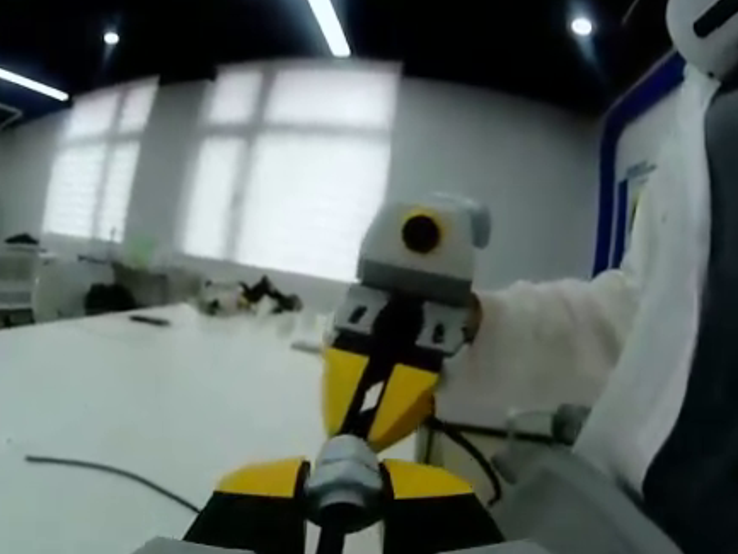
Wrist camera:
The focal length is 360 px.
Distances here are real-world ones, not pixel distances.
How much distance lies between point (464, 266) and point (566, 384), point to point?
18.9 centimetres.
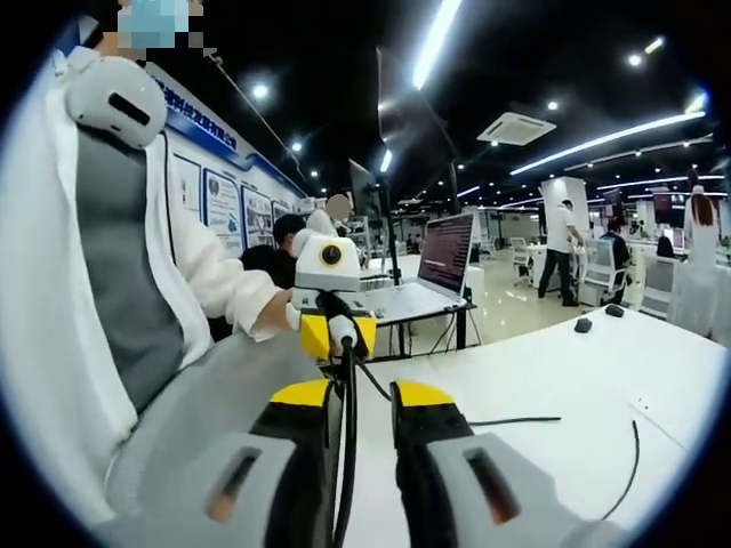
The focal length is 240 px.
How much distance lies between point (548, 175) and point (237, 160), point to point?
661.3 centimetres.
